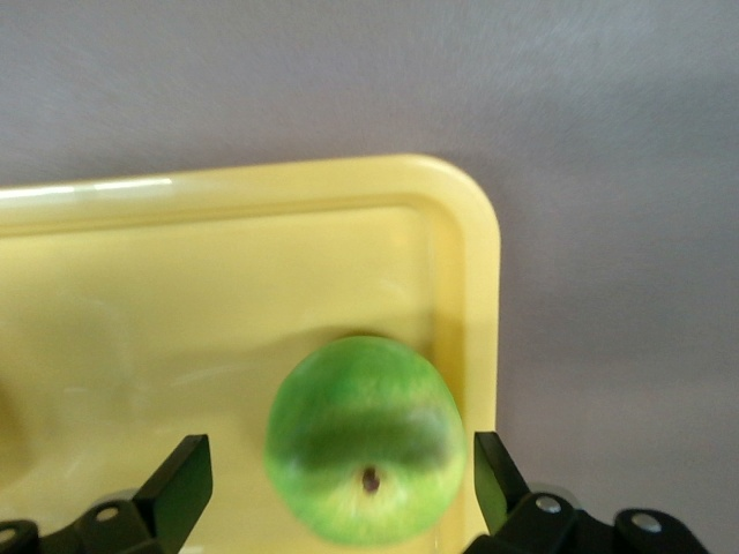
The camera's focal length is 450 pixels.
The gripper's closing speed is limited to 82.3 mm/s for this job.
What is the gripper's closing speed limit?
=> 82.3 mm/s
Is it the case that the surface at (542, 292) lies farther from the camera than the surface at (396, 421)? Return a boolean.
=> true
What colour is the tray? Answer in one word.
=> Yellow
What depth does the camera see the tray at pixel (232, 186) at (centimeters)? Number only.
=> 16.6
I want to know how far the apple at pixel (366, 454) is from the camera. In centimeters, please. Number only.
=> 15.9
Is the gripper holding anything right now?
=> No, its fingers are open on either side of the fruit and it doesn't appear to be holding it.
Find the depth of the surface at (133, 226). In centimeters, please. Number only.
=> 19.3
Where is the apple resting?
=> The apple is on the tray.
